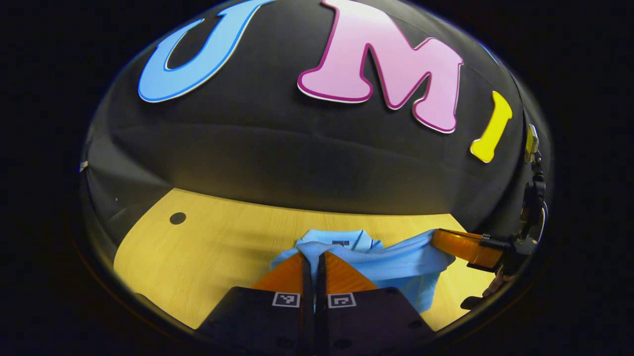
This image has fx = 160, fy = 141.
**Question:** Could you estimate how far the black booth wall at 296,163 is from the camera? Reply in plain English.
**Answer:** It's roughly 29.6 centimeters from the lens.

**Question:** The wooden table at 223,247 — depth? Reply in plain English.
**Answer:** Its depth is about 26.0 centimeters.

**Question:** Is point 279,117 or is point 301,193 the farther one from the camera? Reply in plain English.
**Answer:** Point 301,193 sits farther back.

